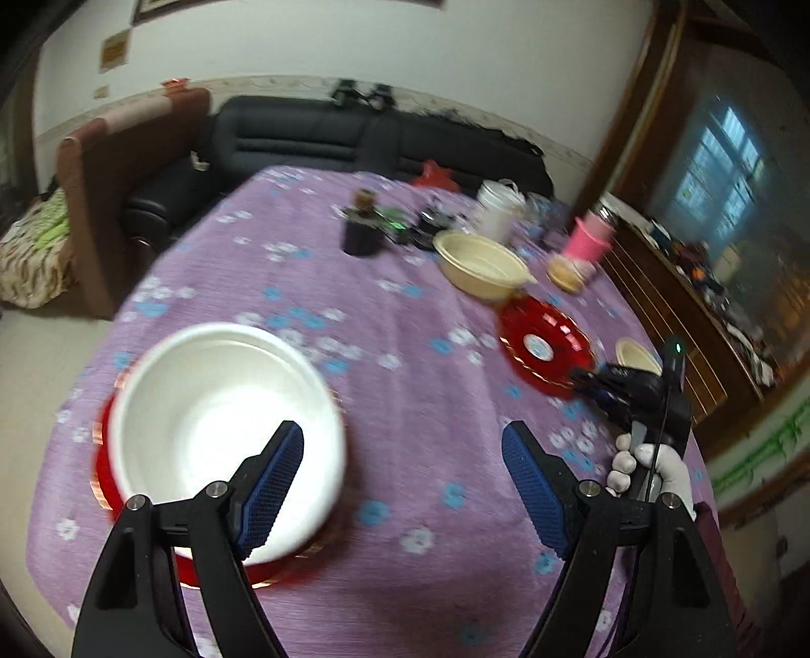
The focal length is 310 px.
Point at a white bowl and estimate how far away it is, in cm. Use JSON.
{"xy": [476, 254], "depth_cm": 49.2}
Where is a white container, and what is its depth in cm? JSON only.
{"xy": [501, 204], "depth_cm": 50.6}
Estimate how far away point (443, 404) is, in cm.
30.3
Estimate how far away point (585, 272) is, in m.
0.538
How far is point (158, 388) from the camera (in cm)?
15.3
